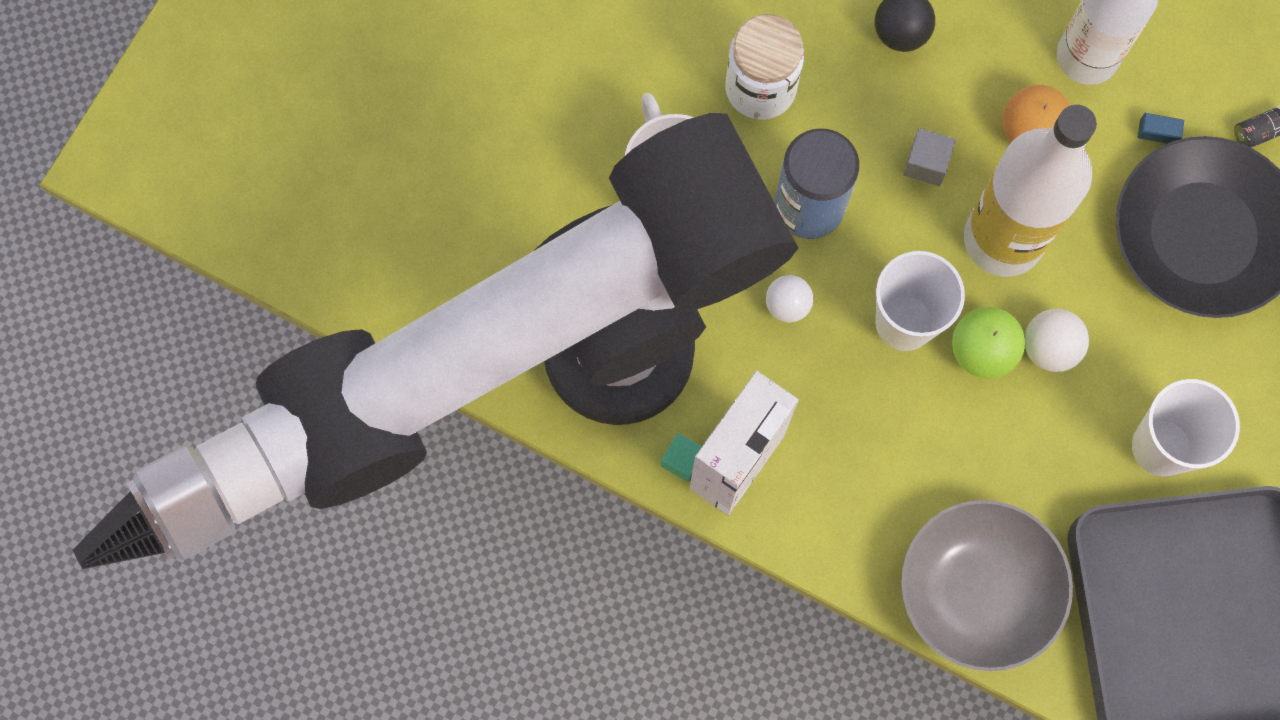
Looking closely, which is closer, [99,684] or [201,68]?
[201,68]

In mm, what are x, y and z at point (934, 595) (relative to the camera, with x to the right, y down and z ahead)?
(260, 208, 1721)

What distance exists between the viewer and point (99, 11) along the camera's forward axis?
2825mm

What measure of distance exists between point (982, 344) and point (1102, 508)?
178 mm

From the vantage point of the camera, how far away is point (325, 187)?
5.943 ft

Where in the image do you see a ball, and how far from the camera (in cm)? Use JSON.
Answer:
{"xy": [1056, 340], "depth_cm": 172.4}

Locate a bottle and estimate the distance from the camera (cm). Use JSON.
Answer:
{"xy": [1031, 194], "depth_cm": 160.1}

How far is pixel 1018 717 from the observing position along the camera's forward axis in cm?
259.6

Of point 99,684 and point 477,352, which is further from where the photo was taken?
point 99,684

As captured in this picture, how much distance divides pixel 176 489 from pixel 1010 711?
4.626ft

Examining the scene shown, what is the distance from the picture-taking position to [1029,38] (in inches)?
72.82

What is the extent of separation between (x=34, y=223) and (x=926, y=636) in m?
1.593

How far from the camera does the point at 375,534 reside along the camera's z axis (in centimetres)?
264.9

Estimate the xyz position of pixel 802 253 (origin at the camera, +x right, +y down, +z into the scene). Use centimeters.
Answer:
(15.0, -9.8, 179.9)

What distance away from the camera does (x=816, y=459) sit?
69.04 inches

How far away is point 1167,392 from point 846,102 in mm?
407

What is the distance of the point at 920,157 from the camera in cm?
178.3

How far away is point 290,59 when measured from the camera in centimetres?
184.1

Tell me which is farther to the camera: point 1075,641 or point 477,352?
point 1075,641
